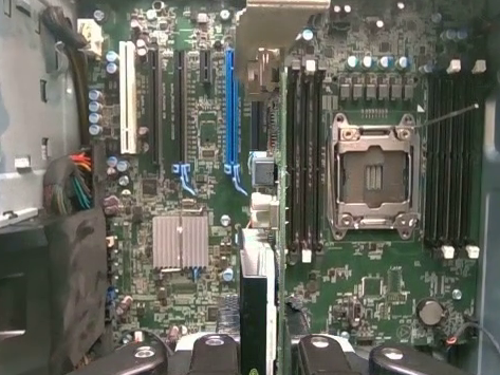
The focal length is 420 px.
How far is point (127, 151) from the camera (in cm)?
32.4
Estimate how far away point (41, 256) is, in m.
0.223
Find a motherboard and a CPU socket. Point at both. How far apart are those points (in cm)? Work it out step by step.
Motherboard: pixel (369, 133), depth ~ 33.6 cm
CPU socket: pixel (373, 160), depth ~ 33.8 cm
Gap in the image plane ~ 2.2 cm
Depth gap = 33.8 - 33.6 = 0.2 cm
Straight-line distance = sqrt(gap in the image plane**2 + depth gap**2) = sqrt(2.2**2 + 0.2**2) = 2.2 cm
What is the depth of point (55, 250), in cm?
23.4
